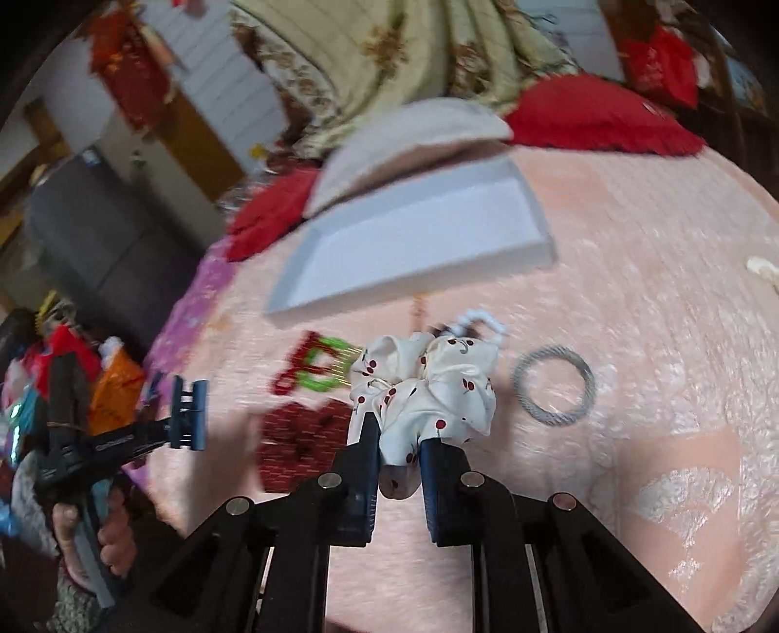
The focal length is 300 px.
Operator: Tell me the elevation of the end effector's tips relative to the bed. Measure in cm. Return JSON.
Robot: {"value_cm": 7.2}
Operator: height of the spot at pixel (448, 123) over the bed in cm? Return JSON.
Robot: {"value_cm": 7.9}
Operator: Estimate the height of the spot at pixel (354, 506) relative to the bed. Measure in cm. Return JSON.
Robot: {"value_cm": 11.4}
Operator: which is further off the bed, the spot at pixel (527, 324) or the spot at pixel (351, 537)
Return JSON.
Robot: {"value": "spot at pixel (351, 537)"}
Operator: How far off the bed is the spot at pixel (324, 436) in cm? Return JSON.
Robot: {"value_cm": 2.5}
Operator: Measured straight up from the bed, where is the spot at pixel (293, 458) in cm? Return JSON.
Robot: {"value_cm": 2.5}
